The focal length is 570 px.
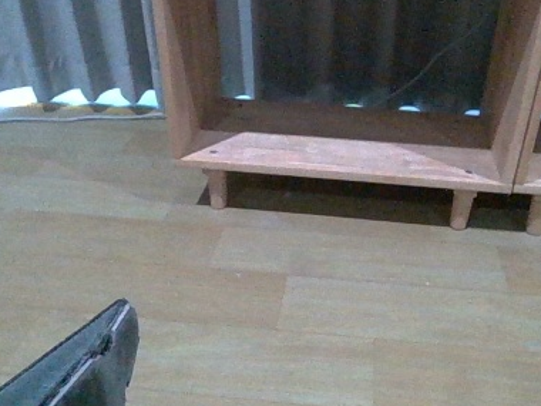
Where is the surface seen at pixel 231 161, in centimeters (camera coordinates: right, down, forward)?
(-6.9, -7.5, 103.8)

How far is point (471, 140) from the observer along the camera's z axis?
1.085 meters

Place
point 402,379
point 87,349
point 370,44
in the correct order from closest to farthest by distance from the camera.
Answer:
point 87,349 → point 402,379 → point 370,44

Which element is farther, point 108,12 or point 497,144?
point 108,12

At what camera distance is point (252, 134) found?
3.702 feet

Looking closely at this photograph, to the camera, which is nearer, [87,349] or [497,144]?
[87,349]

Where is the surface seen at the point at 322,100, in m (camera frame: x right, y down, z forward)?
(0.115, -0.225, 1.245)

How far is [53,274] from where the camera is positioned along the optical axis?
0.975 metres

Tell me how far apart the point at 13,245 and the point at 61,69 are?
539 mm

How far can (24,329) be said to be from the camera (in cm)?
87.0

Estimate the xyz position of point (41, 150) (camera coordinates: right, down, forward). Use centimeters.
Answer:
(-52.0, -12.0, 133.4)

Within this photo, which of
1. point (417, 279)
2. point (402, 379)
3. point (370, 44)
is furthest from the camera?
point (370, 44)

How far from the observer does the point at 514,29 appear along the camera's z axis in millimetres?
913

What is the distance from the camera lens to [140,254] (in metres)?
1.009

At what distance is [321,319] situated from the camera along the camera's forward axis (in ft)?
2.822

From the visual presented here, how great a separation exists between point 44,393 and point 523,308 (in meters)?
0.907

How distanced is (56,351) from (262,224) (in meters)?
0.982

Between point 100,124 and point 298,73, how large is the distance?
52.2 cm

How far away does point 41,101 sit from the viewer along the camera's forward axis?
1.456 metres

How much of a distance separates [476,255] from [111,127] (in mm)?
905

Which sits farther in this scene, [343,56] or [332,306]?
[343,56]

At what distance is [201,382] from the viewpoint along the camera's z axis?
0.772 metres

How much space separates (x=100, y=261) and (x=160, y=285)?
0.131m
